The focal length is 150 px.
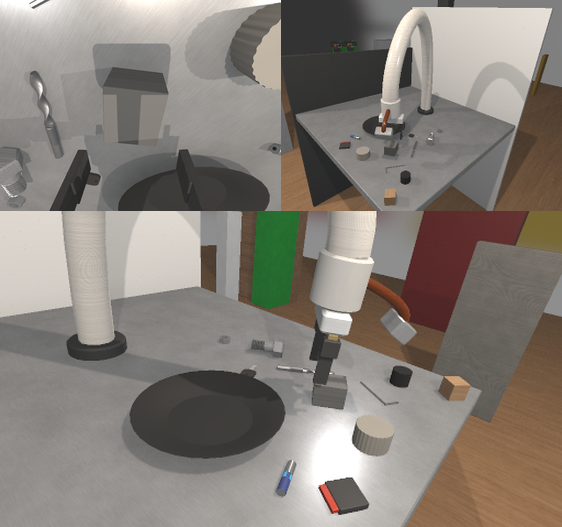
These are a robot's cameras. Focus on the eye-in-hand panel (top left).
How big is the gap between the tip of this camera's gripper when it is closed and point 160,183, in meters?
0.118

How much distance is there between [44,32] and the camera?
4.22 inches

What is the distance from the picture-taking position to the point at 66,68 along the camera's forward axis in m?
0.121

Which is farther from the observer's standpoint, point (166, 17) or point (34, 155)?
point (34, 155)

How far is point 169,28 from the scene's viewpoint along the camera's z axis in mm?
105

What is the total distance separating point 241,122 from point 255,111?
0.015 meters

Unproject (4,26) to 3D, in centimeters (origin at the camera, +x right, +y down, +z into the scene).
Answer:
(-9.5, -5.4, 10.6)

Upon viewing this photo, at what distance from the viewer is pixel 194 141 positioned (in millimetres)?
162

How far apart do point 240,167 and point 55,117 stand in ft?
0.709

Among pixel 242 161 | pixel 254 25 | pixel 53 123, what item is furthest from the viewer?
pixel 242 161

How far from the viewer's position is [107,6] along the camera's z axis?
0.098 m

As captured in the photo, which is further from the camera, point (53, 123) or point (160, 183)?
point (160, 183)

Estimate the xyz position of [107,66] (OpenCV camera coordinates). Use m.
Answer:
(-0.026, -0.031, 0.120)

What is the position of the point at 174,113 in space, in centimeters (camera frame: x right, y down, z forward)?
(3.2, 0.7, 14.3)

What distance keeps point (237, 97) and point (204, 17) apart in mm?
74

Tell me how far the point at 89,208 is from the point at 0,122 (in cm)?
18.7

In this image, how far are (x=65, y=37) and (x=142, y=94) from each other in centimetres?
7.1

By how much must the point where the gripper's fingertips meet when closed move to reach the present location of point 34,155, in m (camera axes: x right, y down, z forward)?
(-0.120, 0.022, 0.075)

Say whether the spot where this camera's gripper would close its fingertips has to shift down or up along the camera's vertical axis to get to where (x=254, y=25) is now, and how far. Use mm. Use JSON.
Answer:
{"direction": "up", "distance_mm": 84}

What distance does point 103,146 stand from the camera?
0.169 metres

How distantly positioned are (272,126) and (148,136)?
0.130 m

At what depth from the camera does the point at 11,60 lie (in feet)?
0.388

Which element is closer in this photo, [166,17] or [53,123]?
[166,17]

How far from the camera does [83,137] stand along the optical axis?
0.530ft

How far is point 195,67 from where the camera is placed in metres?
0.119

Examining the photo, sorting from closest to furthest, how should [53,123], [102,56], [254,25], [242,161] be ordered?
[254,25] → [102,56] → [53,123] → [242,161]

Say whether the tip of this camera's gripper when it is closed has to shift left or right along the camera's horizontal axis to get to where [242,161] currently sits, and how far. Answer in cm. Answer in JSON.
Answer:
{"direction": "right", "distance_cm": 12.4}
